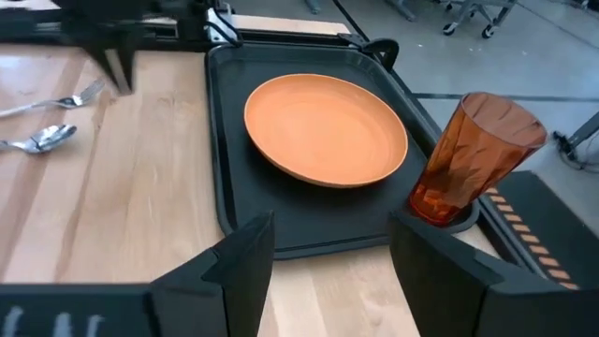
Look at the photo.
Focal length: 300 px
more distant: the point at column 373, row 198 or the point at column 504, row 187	The point at column 504, row 187
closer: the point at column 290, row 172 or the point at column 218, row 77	The point at column 290, row 172
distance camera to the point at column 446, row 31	3.382m
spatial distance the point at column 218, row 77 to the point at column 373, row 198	0.330m
